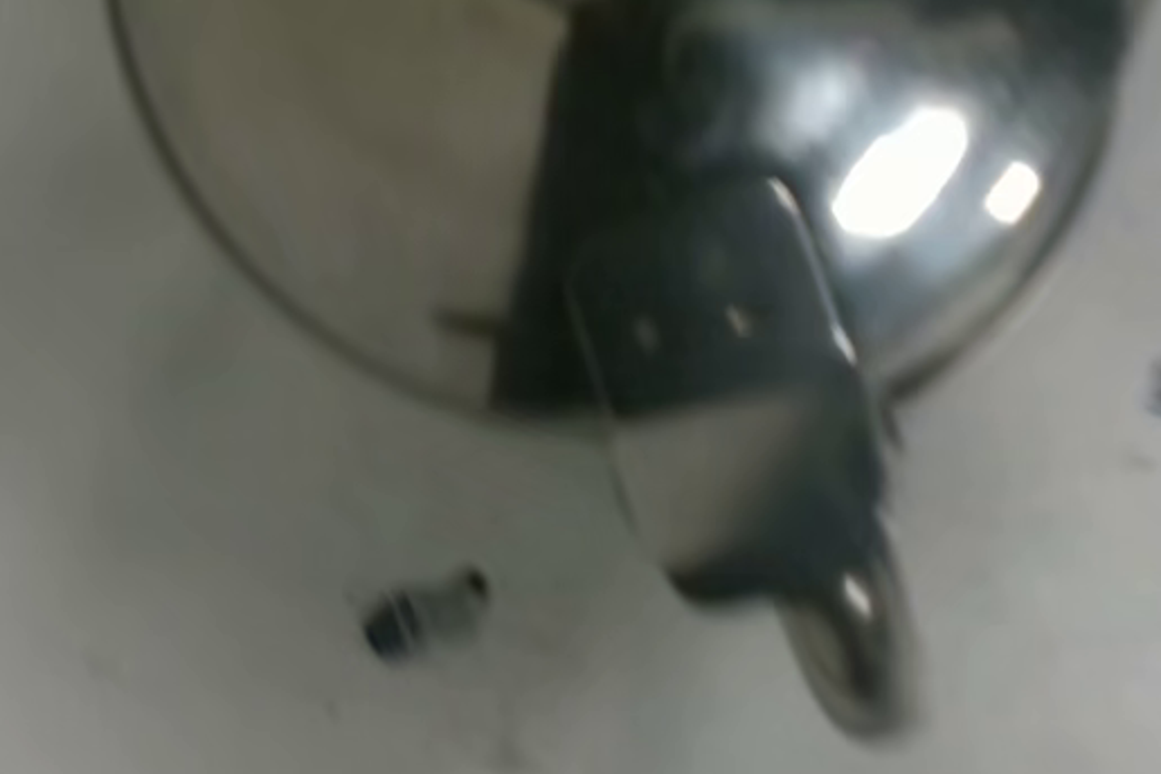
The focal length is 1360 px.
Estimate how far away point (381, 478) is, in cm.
19.7
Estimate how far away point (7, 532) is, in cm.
21.1
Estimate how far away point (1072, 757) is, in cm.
18.4
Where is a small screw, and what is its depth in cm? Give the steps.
Position in the image: (428, 615)
Edge pixels: (366, 637), (488, 593)
Size in pixels = sqrt((488 - 366)**2 + (637 - 593)**2) = 130 px
True size ~ 2.0 cm
Depth = focal length * true size / size in pixels = 1360 * 2.0 / 130 = 20.9 cm
